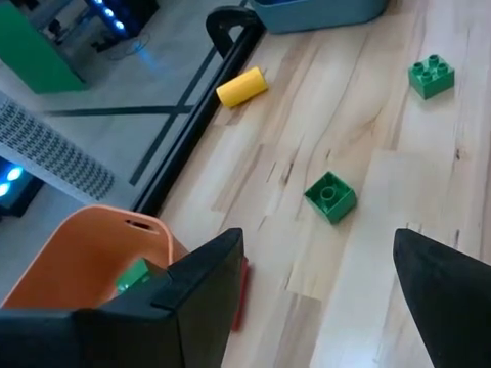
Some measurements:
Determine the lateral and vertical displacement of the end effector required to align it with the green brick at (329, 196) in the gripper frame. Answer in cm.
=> right by 2.2 cm, down by 5.2 cm
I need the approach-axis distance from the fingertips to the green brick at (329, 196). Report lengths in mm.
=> 175 mm
